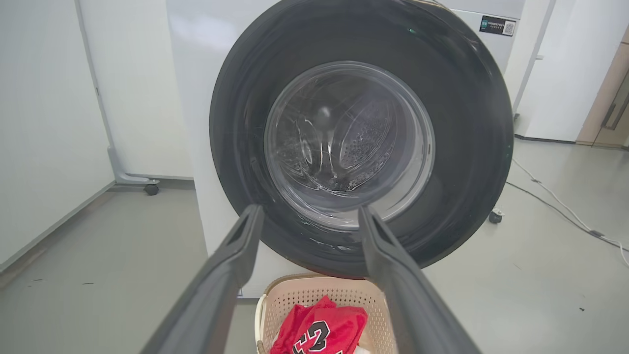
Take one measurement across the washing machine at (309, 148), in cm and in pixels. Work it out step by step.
True size ≈ 56.3 cm
Endpoints: (190, 148), (512, 148)
Size in the image = 512 − 190 = 322 px
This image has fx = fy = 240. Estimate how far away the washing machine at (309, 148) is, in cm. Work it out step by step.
Distance = focal length × true size / size in the image = 240 × 56.3 / 322 = 42.0 cm
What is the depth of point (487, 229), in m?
1.129
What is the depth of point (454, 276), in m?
0.830
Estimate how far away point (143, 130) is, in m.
1.046
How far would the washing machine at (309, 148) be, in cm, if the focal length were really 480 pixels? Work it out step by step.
Distance = focal length × true size / size in the image = 480 × 56.3 / 322 = 83.9 cm
